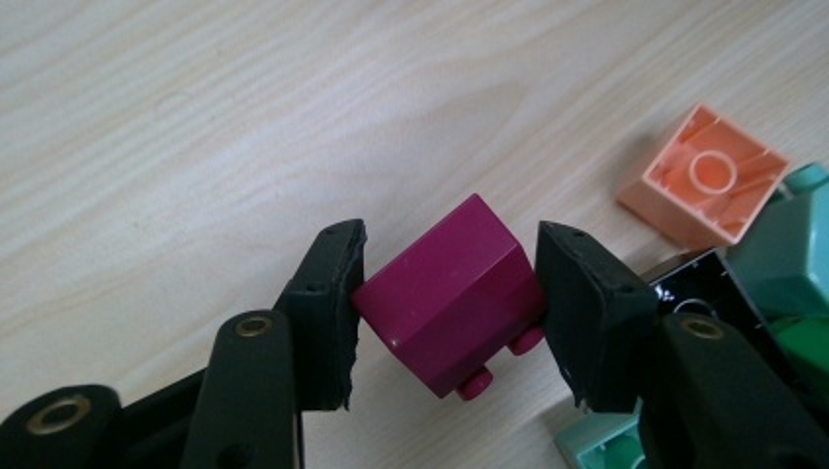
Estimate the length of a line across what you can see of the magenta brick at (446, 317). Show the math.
Real span ≈ 3.3 cm
Endpoints: (399, 357), (522, 255)
Span in pixels = √((522 − 399)² + (357 − 255)²) = 160 px
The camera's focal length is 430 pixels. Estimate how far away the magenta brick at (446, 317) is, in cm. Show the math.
Depth = focal length × real span / span in pixels = 430 × 3.3 / 160 = 8.9 cm
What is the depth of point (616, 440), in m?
0.117
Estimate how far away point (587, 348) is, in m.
0.076
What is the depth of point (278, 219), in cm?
15.0
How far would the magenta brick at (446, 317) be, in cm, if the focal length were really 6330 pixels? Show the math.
Depth = focal length × real span / span in pixels = 6330 × 3.3 / 160 = 130.6 cm
